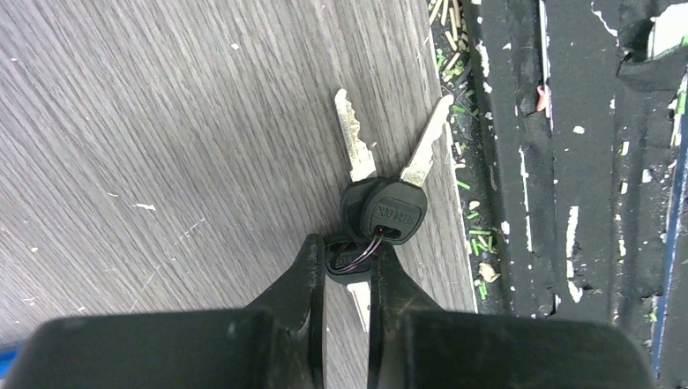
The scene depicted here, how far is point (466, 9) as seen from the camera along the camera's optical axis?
0.109 metres

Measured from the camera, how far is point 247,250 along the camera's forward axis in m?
0.155

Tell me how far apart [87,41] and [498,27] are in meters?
0.124

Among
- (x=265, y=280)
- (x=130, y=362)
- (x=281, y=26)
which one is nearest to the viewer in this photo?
(x=130, y=362)

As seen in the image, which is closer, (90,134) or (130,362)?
(130,362)

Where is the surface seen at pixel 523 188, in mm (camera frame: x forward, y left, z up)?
(135, -64, 2)

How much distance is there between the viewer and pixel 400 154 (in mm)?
132

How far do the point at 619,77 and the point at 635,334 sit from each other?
121 mm

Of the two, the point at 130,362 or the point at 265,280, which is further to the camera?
the point at 265,280

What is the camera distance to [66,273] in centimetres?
16.5

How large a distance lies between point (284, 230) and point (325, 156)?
0.117 feet

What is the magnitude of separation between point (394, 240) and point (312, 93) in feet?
0.191

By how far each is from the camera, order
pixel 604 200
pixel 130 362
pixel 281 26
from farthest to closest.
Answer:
pixel 604 200
pixel 281 26
pixel 130 362

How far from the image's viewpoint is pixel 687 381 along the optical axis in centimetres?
17.6

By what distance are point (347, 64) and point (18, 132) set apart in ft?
0.382

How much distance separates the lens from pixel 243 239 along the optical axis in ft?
0.498

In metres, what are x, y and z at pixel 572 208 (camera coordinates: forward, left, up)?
(0.138, -0.084, -0.005)

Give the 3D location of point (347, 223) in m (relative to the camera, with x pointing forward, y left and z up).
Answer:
(0.136, -0.001, -0.010)

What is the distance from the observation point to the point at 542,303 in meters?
0.162

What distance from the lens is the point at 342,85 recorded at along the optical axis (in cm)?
12.1

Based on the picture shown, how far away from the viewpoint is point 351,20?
11.2 cm

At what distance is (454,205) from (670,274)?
3.70 inches
